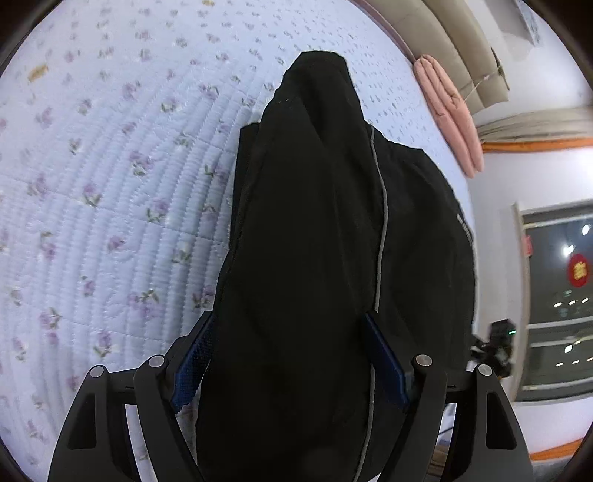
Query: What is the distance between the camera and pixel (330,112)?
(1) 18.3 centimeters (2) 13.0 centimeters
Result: (2) 13.0 centimeters
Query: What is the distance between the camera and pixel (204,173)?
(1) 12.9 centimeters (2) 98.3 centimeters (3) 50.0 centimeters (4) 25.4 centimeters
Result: (1) 12.9 centimeters
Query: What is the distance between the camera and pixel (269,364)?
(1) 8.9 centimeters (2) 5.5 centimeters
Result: (1) 8.9 centimeters
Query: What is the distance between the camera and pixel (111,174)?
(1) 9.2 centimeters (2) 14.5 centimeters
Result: (1) 9.2 centimeters
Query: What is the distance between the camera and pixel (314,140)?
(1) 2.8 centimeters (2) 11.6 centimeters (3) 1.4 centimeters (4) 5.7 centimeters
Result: (2) 11.6 centimeters
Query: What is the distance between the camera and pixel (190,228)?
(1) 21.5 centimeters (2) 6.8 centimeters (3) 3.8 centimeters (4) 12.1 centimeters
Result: (4) 12.1 centimeters
